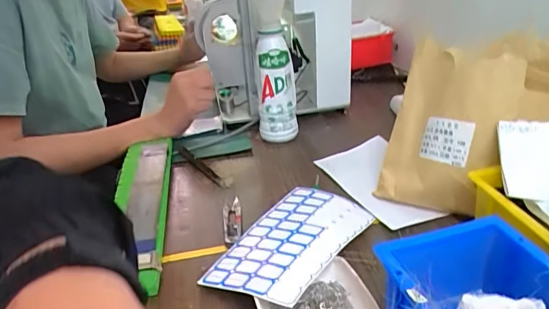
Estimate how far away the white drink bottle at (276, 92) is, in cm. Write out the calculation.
Edge pixels: (274, 29), (279, 143)
Physical span ≈ 19.0 cm
Apparent span = √((279 − 274)² + (143 − 29)²) = 114 px
Focal length ≈ 420 px
Distance from the camera = focal length × physical span ÷ apparent span = 420 × 19.0 ÷ 114 = 70.0 cm
